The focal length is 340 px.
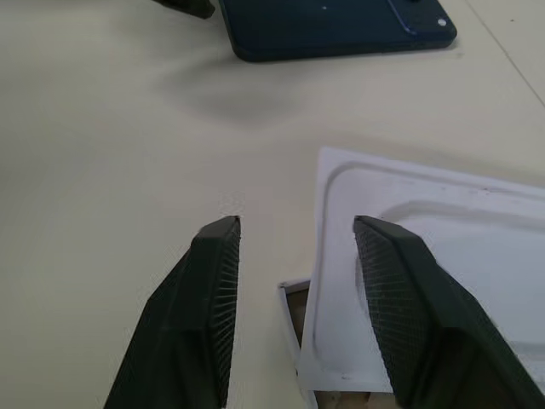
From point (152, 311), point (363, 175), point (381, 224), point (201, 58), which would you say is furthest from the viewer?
point (201, 58)

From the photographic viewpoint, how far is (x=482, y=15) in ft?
0.854

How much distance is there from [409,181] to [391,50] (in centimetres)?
13.1

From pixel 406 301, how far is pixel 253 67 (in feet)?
0.557

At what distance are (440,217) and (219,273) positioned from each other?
104 millimetres

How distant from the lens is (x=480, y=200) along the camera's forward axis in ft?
0.458

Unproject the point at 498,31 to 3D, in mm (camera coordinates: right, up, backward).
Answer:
(176, 132, -253)

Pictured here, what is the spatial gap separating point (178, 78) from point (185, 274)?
5.94 inches

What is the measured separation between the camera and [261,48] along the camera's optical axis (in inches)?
7.86

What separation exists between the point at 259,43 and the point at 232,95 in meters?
0.041

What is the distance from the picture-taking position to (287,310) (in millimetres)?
102

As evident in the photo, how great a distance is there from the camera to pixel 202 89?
186 millimetres

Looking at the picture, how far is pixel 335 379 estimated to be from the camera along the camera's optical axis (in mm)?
91

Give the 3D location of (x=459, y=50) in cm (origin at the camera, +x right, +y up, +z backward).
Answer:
(13.7, 11.0, -23.7)

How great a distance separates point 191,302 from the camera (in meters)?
0.063

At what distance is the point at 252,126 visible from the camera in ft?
0.580

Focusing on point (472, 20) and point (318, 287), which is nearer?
point (318, 287)

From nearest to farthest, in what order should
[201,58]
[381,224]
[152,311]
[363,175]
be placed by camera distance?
[152,311]
[381,224]
[363,175]
[201,58]

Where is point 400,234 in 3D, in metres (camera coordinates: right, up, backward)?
(0.031, -0.007, -0.078)

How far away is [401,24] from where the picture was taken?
9.06 inches

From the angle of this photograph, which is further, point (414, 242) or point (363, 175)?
point (363, 175)

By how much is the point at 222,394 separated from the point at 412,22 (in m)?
0.257
